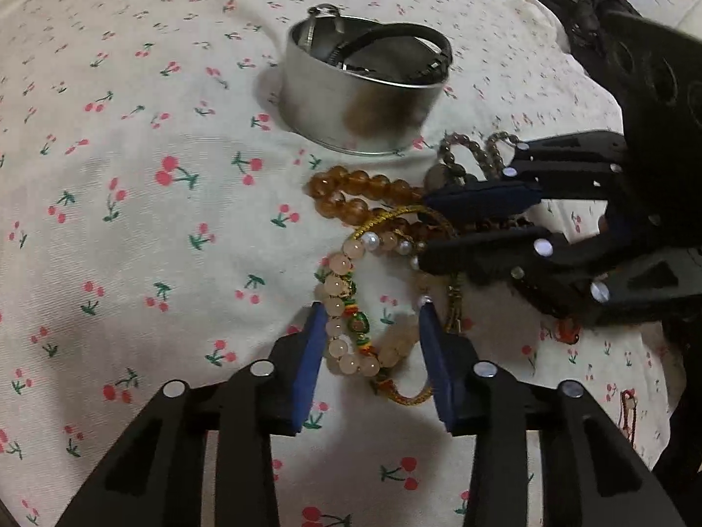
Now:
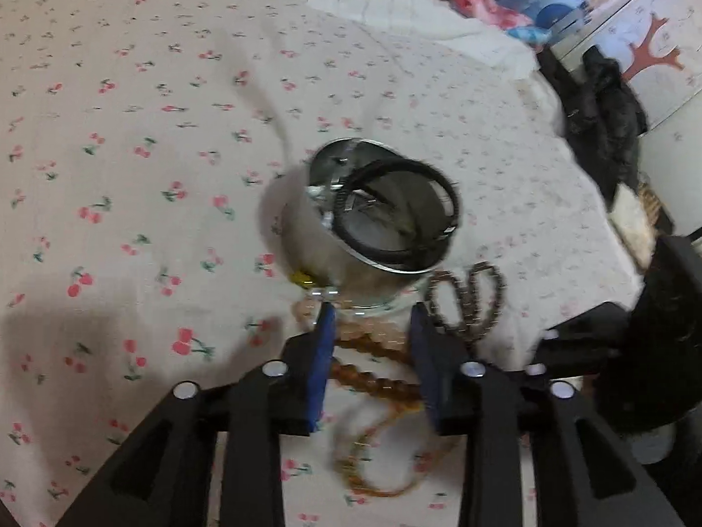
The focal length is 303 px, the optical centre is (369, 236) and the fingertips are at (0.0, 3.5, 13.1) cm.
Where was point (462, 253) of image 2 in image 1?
[476, 122]
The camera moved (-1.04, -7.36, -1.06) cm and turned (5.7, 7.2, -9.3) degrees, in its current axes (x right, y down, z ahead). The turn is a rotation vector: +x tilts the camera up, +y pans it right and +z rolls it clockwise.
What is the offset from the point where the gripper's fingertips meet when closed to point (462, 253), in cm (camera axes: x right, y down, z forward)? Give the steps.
Same point in image 1: (476, 122)
Lens distortion: too large to triangulate
Estimated depth ≈ 25.6 cm
Right of the camera ≈ 8.1 cm
Down from the camera ≈ 1.5 cm
Offset = (right, down, depth) - fingertips = (8.1, 1.5, 25.6) - (0.0, 3.5, 13.1) = (8.1, -2.0, 12.5) cm
Is that point where the fingertips would close? no
